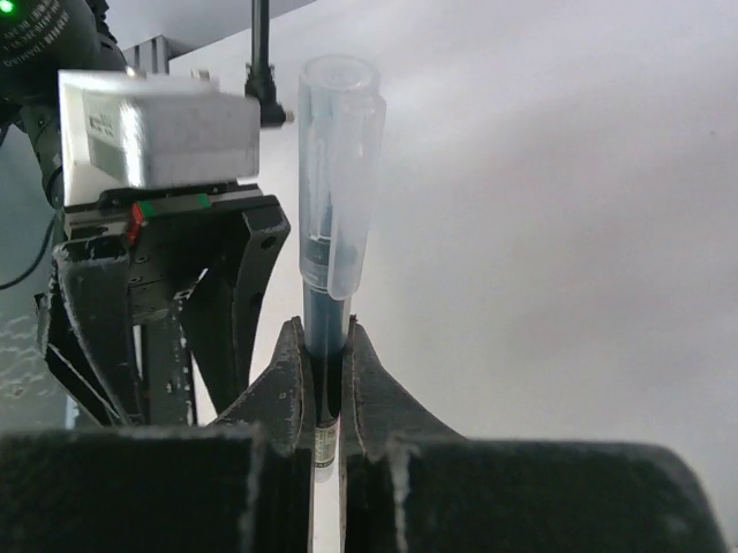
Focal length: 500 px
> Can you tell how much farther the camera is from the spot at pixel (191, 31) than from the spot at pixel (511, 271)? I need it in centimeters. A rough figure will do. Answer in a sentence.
With the spot at pixel (511, 271) set to zero depth, the spot at pixel (191, 31) sits at 32 centimeters.
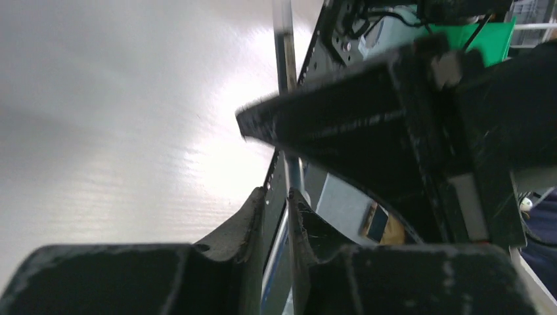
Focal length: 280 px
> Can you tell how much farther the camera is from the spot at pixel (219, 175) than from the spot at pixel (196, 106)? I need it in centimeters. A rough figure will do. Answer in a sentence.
With the spot at pixel (196, 106) set to zero depth, the spot at pixel (219, 175) sits at 3 centimeters.
